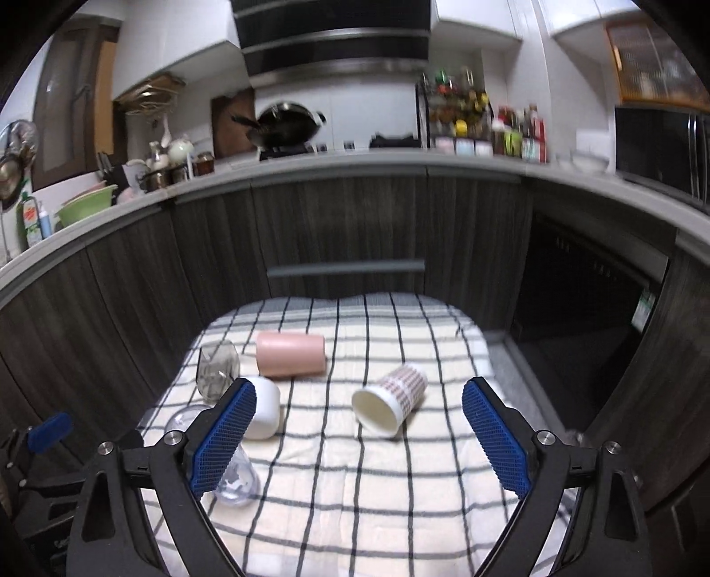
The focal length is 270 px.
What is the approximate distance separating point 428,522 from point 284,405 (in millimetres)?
256

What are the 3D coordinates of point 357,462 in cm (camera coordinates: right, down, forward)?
(-0.2, 18.9, 29.0)

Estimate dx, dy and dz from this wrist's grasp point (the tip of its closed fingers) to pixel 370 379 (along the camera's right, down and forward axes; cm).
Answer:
(1.7, 8.0, 28.8)

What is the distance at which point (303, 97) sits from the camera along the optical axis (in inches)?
42.77

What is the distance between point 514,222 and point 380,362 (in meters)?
0.771

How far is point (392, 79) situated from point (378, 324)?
128.1cm

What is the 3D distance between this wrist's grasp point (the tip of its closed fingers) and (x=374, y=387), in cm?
19.6

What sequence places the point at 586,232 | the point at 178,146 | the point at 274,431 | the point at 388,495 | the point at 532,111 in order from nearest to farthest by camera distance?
the point at 388,495
the point at 274,431
the point at 586,232
the point at 532,111
the point at 178,146

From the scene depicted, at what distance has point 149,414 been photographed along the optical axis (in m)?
0.331

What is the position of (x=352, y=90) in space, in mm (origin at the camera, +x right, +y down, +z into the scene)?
(-32, -1085, 1069)

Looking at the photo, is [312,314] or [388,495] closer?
[388,495]

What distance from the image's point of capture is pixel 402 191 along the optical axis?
2.714 ft

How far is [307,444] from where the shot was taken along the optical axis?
31.3 centimetres

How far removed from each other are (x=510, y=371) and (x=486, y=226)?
611 millimetres

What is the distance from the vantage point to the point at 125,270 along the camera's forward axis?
0.627 metres

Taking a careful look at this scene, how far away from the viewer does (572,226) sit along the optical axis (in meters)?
0.586

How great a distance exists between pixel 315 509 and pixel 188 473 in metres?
0.249

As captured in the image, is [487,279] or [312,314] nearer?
[312,314]

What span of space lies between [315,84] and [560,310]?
4.849ft

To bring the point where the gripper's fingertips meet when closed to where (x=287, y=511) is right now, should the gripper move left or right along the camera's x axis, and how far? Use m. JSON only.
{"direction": "left", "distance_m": 0.080}

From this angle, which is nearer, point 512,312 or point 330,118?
point 512,312

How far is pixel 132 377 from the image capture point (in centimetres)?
63.2

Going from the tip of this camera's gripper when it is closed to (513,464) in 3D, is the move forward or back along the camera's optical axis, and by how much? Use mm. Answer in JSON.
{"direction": "back", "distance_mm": 66}

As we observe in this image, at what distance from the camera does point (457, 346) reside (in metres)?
0.468

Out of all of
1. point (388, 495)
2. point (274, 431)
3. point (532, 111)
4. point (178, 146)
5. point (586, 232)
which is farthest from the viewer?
point (178, 146)

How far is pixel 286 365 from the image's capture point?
1.314ft

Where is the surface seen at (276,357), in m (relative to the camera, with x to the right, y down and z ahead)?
(-0.125, 0.079, 0.396)
